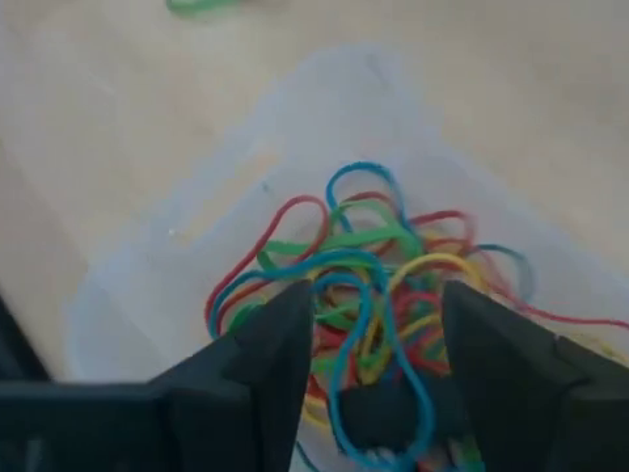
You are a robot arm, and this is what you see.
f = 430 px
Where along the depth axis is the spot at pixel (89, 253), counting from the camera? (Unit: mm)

227 mm

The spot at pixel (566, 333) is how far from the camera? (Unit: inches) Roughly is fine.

7 in

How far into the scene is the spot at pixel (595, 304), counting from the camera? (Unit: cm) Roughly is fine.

18 cm

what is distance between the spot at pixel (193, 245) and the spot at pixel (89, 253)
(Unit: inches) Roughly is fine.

2 in

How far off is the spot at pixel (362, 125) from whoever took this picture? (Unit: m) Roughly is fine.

0.22 m

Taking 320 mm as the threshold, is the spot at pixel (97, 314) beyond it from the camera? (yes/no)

No

